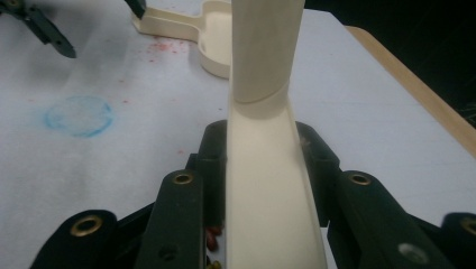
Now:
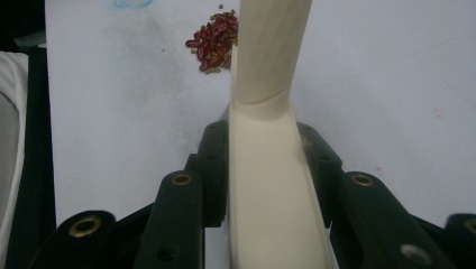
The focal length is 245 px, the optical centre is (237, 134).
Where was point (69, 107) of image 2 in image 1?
out of view
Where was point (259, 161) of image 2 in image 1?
moved
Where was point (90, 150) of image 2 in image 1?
out of view
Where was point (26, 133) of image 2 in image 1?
out of view
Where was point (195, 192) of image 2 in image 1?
on the gripper
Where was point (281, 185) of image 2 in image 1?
moved
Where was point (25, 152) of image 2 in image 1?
out of view
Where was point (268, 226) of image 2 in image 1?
moved
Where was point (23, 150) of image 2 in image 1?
out of view
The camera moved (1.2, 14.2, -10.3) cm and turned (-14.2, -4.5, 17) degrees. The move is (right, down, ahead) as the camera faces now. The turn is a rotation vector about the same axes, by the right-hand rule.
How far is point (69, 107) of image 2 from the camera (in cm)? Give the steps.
In image 1: out of view, so can't triangulate
Depth by eye ≈ 22.4 cm
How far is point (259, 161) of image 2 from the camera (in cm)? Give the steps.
In image 1: it moved, so can't triangulate
Depth by eye ≈ 8.5 cm
